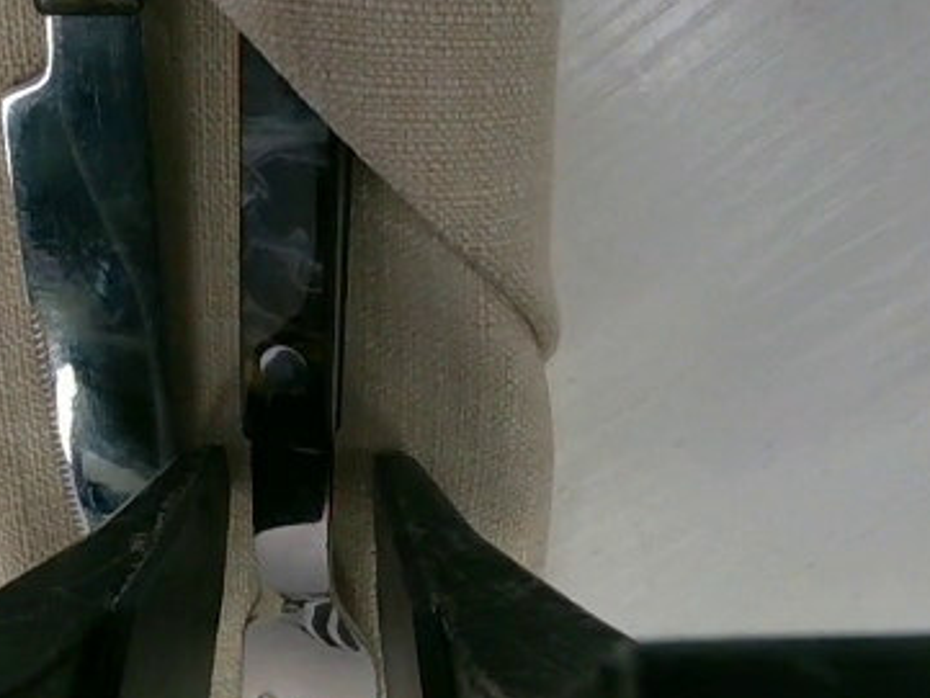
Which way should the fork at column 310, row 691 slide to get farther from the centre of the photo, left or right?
Left
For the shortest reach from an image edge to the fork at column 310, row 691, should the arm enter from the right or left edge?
Left
